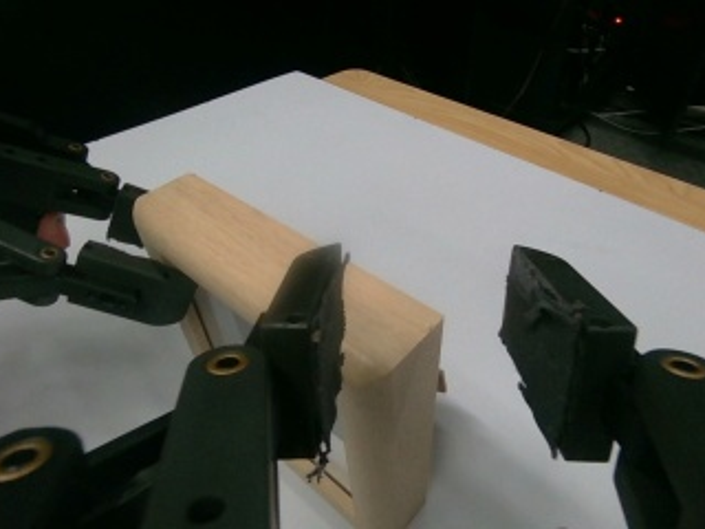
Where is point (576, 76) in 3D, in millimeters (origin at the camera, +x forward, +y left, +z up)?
(1601, -769, 649)

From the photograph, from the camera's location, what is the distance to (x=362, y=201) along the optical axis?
0.383 m

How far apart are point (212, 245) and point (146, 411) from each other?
137mm

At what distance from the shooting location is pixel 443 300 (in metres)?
0.296

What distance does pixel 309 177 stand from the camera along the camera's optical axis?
414 mm

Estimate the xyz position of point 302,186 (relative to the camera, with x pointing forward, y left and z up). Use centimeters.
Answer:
(40.4, 4.1, 6.6)

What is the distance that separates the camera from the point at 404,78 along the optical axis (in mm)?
1542

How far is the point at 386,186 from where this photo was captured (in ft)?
1.303

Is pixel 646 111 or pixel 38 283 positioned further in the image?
pixel 646 111

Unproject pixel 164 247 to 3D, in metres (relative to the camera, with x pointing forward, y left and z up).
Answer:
(0.170, 0.065, 0.006)

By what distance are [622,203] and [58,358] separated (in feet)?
1.306

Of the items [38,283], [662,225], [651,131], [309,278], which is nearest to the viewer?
[309,278]

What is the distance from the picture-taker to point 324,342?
83 mm

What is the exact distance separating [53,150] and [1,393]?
147 millimetres

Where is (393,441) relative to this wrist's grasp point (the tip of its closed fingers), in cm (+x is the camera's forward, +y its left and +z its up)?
(3.0, 0.3, -4.6)

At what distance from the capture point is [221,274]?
0.150m

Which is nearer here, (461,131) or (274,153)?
(274,153)

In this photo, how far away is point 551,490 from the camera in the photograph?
206mm

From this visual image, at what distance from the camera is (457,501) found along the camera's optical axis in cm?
20.6

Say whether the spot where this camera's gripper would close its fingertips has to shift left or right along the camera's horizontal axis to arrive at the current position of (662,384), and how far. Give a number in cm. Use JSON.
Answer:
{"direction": "right", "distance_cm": 2.5}

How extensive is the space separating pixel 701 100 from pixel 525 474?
2.033 m

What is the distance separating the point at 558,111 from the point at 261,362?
5.765ft

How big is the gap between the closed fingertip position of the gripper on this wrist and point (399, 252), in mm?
222

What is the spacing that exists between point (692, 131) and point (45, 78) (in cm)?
194.5

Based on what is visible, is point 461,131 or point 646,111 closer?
point 461,131

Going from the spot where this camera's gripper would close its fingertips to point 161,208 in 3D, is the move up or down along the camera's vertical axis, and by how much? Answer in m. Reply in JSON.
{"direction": "up", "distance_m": 0.027}

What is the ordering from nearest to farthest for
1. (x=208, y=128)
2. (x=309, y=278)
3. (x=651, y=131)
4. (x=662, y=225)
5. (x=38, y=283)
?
(x=309, y=278) < (x=38, y=283) < (x=662, y=225) < (x=208, y=128) < (x=651, y=131)
